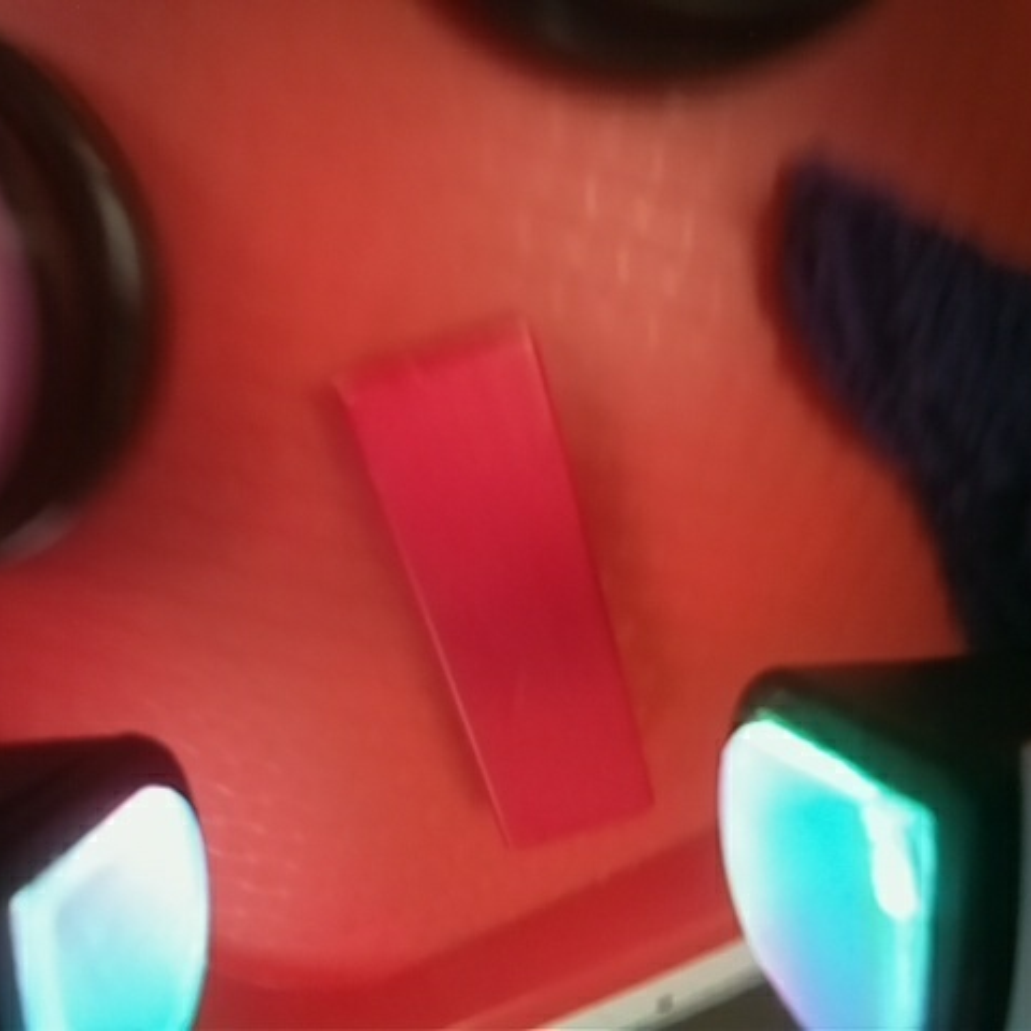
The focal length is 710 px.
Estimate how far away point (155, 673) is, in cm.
13.0
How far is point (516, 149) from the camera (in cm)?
11.0
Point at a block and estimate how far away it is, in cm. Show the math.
Location: (499, 578)
Endpoints: (421, 615), (591, 560)
Apparent size = sqrt((591 - 421)^2 + (615 - 560)^2) = 179 px
Actual size: about 3.1 cm
Distance = focal length * actual size / apparent size = 710 * 3.1 / 179 = 12.3 cm
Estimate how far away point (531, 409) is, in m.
0.114
